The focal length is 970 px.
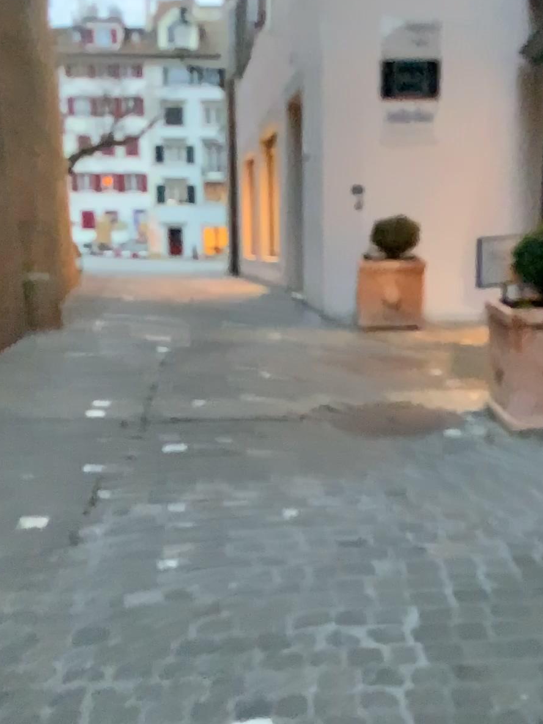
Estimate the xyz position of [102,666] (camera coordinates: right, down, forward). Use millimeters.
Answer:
(-426, 765, 2397)

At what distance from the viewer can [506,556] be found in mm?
2952

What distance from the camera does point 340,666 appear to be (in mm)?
2344

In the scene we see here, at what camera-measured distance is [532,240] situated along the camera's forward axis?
4.57m

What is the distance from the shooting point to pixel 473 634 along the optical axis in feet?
8.11

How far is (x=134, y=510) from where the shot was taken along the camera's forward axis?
138 inches

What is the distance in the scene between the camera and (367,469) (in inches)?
154

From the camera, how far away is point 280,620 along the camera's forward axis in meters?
2.60

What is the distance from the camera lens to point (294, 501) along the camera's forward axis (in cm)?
354

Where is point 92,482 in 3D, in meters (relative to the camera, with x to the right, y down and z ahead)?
(-0.71, 0.48, 3.83)

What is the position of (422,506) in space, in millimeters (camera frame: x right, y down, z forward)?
(547, 519, 3432)

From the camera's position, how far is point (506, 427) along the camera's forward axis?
4422 mm
